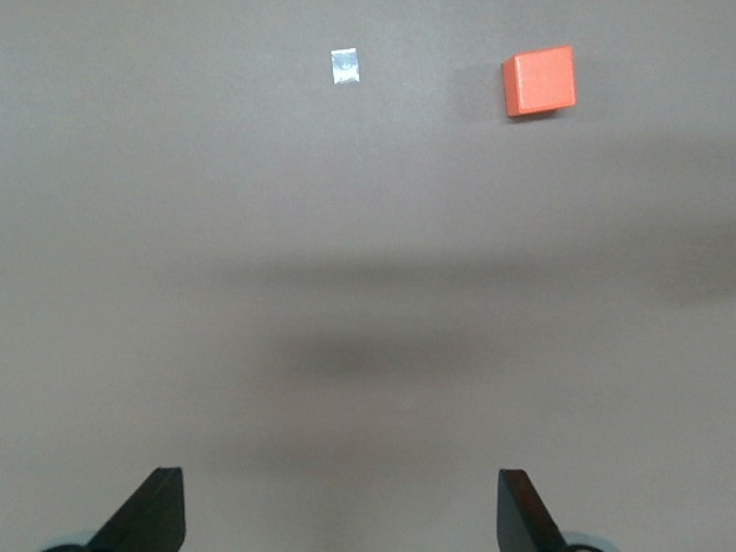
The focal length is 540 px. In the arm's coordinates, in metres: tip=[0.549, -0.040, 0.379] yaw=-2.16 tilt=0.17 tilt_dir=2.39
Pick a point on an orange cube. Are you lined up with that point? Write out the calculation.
Orange cube: pixel (538, 77)
Spot straight below the gripper: (375, 243)
Offset right in the image ~ 0.145 m
Offset up in the image ~ 0.152 m
Image right, in the arm's axes = (cos(yaw), sin(yaw)) = (cos(-2.16), sin(-2.16)) = (-0.556, -0.831)
Image up, in the arm's axes = (-sin(yaw), cos(yaw)) = (0.831, -0.556)
Move = offset right * image right + offset up * image up = 0.145 * (-0.556, -0.831) + 0.152 * (0.831, -0.556) = (0.046, -0.205) m
New position = tip + move = (0.549, -0.040) + (0.046, -0.205) = (0.595, -0.245) m
Distance to move = sqrt(0.046**2 + (-0.205)**2) = 0.210 m
Lined up (within 0.02 m)? 0.210 >= 0.02, so no
